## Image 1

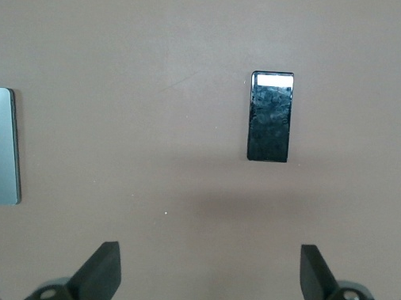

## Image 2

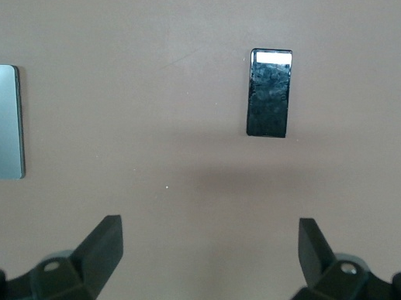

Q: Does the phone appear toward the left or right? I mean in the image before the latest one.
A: right
